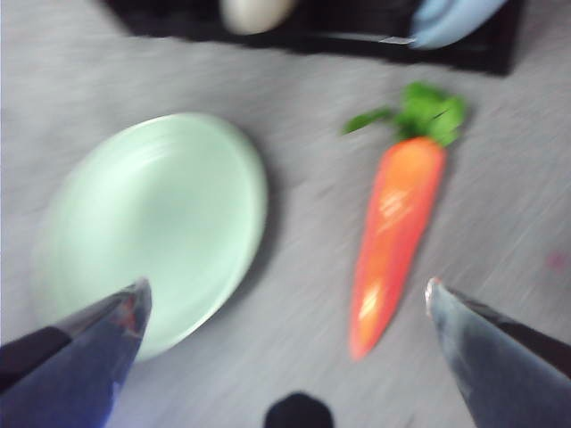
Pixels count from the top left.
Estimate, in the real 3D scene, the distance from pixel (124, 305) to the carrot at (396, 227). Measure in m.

Looks like 0.186 m.

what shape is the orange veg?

It's long and tapers to a narrow tip.

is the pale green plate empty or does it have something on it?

empty

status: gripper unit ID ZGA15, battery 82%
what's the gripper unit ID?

ZGA15

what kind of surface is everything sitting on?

a plain grey surface

